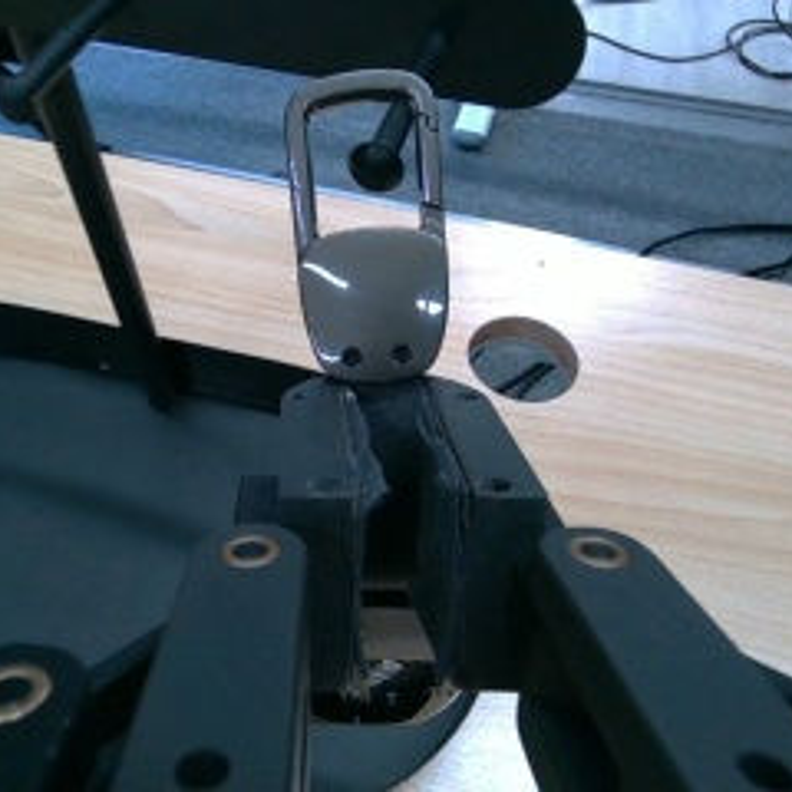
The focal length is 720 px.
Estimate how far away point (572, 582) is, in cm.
6.8
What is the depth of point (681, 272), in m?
0.36
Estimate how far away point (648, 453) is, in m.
0.29
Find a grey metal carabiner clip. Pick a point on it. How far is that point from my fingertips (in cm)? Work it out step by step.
Where the fingertips would meet: pixel (375, 437), depth ~ 11.2 cm
Grey metal carabiner clip: pixel (371, 275), depth ~ 10.8 cm
Forward = object depth - fingertip depth = 10.8 - 11.2 = -0.4 cm
Right of the fingertips ~ -0.1 cm
Down from the fingertips ~ -2.4 cm
Distance = sqrt(forward**2 + right**2 + down**2) = sqrt((-0.4)**2 + (-0.1)**2 + (-2.4)**2) = 2.4 cm
